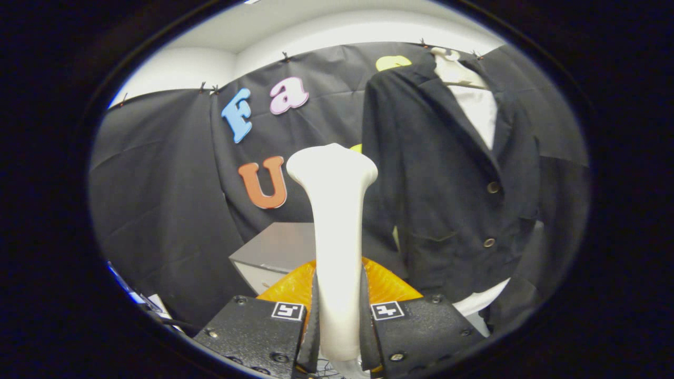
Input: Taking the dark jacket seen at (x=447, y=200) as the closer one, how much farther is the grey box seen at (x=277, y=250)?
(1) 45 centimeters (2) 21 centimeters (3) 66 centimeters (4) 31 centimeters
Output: 2
